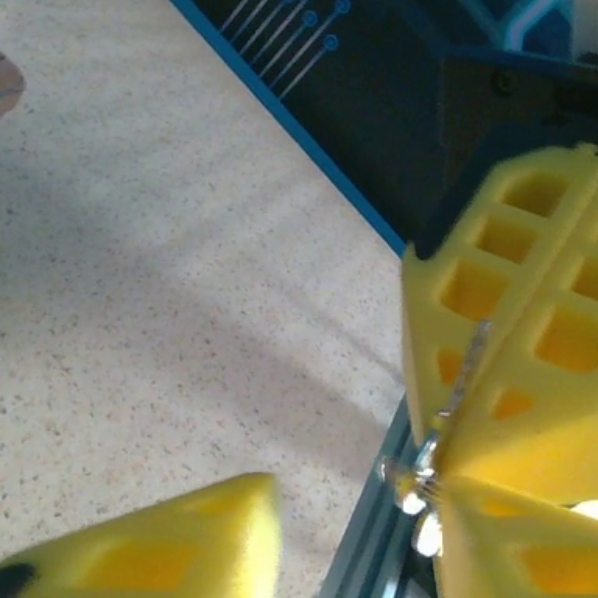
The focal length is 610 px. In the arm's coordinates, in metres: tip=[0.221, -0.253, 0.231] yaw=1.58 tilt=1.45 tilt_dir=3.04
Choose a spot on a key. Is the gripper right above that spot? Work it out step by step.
Key: pixel (469, 369)
Where the gripper would land: below the picture
Gap right in the picture ≈ 0.004 m
Gap up in the picture ≈ 0.016 m
Picture right, in the arm's axes = (cos(yaw), sin(yaw)) = (cos(1.58), sin(1.58)) = (-0.009, 1.000)
Picture up, in the arm's axes = (-sin(yaw), cos(yaw)) = (-1.000, -0.009)
Move = gap right · picture right + gap up · picture up = 0.004 · (-0.009, 1.000) + 0.016 · (-1.000, -0.009) = (-0.016, 0.004) m
Target = tip + move = (0.221, -0.253) + (-0.016, 0.004) = (0.205, -0.249) m
Length of the move = √((-0.016)² + 0.004²) = 0.016 m
Lined up (within 0.02 m)? 0.016 < 0.02, so yes
